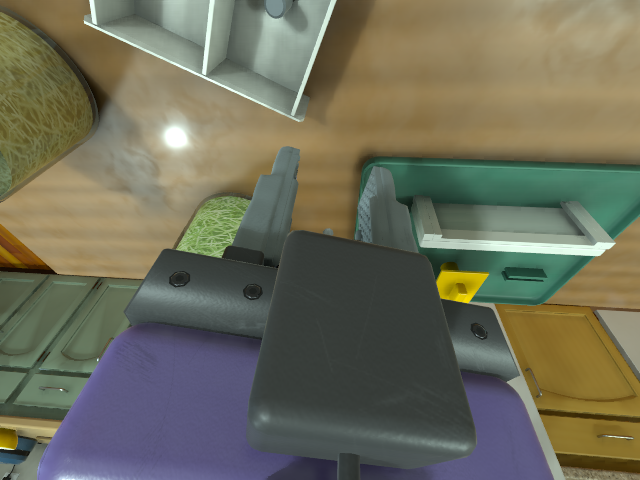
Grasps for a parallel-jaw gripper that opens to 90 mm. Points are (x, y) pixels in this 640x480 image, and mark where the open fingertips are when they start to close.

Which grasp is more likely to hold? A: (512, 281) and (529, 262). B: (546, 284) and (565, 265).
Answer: A

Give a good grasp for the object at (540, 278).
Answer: [[488, 275], [554, 273]]

